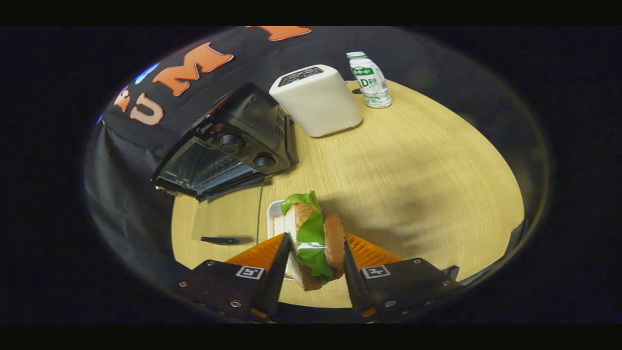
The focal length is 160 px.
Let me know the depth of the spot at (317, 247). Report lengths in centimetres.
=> 11.2 cm
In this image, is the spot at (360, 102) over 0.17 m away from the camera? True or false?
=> True
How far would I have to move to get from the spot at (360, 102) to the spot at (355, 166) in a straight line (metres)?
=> 0.215 m
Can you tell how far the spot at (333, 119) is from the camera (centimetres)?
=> 27.8 cm
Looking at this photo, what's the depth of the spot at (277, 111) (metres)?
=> 0.328 m
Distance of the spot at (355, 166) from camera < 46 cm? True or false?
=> True
